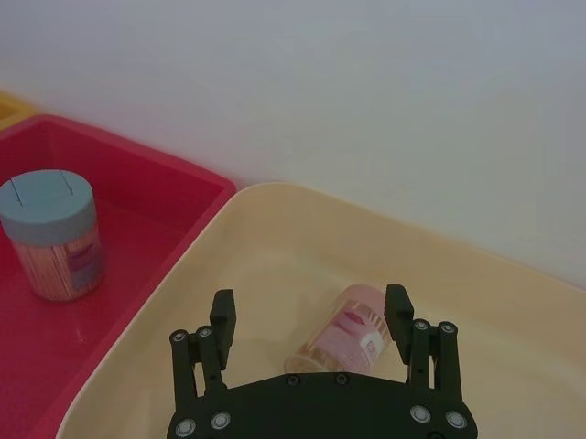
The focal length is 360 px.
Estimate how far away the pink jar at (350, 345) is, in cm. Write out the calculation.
Physical span ~ 4.1 cm
Edge pixels: (324, 323), (374, 364)
Span in the image = sqrt((374 - 324)**2 + (364 - 323)**2) = 65 px
Distance = focal length * physical span / span in the image = 360 * 4.1 / 65 = 22.7 cm
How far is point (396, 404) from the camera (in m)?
0.10
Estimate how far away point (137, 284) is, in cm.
27.3
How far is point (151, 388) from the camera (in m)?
0.22
